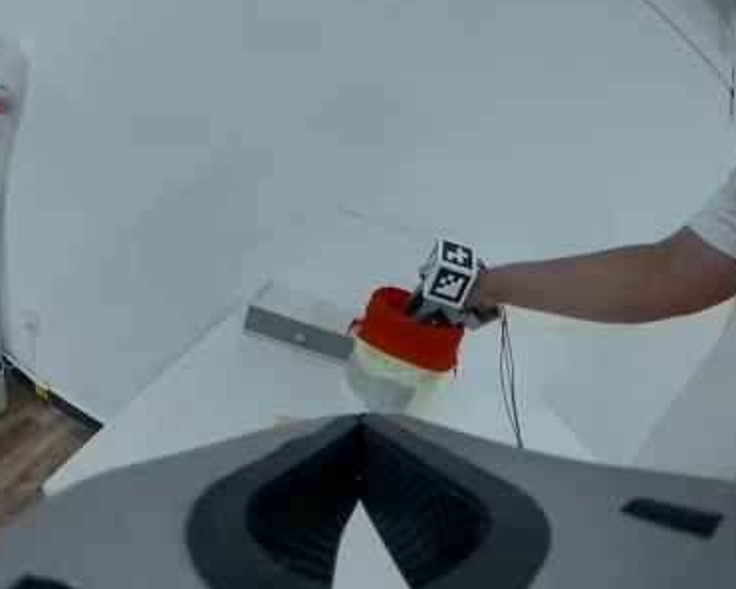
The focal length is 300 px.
In camera coordinates, the container seen at x=405, y=344 has a depth of forty-seven centimetres.
In camera coordinates, the spot at x=389, y=116 has a depth of sixty-three centimetres.
Measured point to point, the spot at x=100, y=284 and the container seen at x=405, y=344 are ninety-one centimetres apart.
As the crow flies, the spot at x=282, y=415 to the spot at x=625, y=173 is one hundred two centimetres.
Relative to the camera, the spot at x=282, y=415 sits at a depth of forty-one centimetres.
The depth of the spot at x=100, y=284 is seventy-two centimetres.
